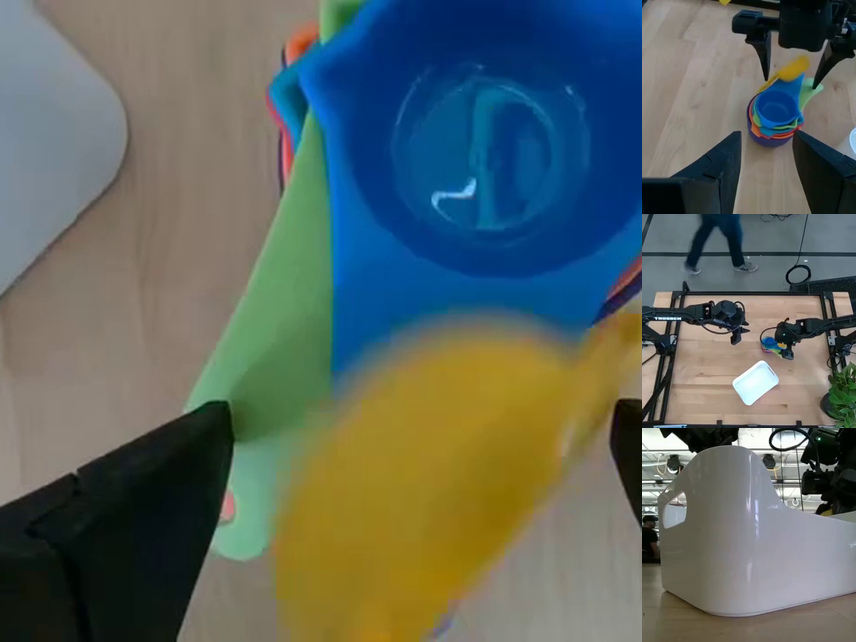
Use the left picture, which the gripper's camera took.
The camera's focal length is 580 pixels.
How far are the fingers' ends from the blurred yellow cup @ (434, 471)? about 0.020 m
